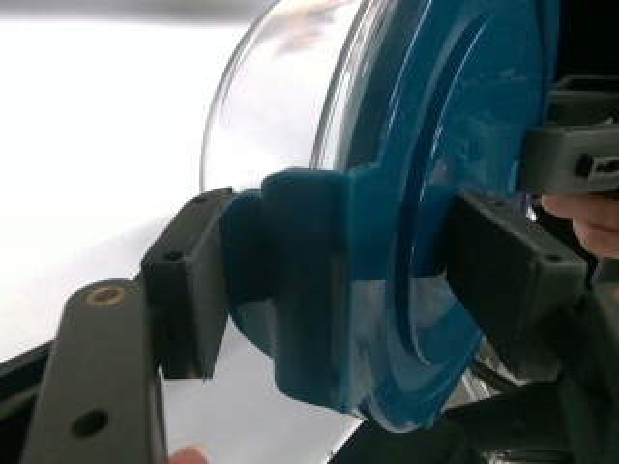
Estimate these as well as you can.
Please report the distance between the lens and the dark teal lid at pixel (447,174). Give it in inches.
It's roughly 4.2 inches from the lens.
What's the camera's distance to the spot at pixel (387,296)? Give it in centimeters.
Approximately 9.9 centimeters.
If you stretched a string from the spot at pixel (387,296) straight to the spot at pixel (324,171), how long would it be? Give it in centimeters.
Close to 3.6 centimeters.
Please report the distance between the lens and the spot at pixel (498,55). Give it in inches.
About 4.6 inches.
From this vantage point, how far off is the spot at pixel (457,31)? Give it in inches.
Around 3.8 inches.
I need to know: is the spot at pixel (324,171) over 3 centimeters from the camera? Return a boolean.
True
